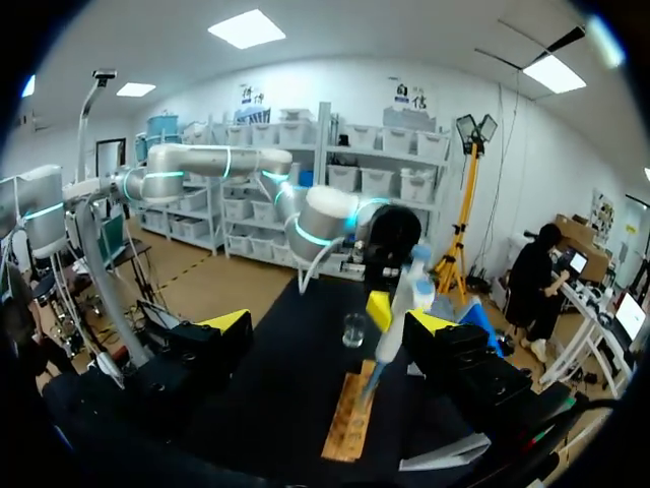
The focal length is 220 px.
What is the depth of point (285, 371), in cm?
46.5
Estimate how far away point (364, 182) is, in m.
1.860
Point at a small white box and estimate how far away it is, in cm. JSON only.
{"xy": [343, 177], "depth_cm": 191.1}
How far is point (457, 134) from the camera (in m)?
1.840
